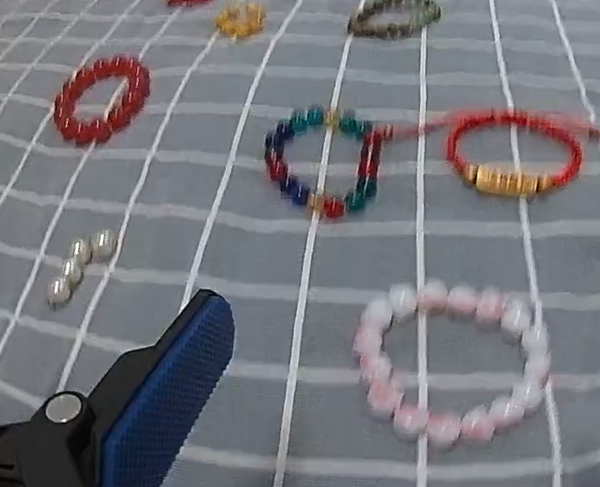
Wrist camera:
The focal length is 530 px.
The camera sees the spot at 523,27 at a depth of 32.4 cm.
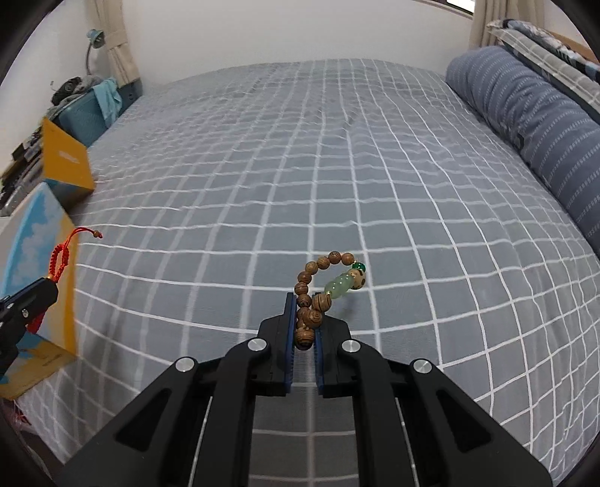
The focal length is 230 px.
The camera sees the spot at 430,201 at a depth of 25.2 cm.
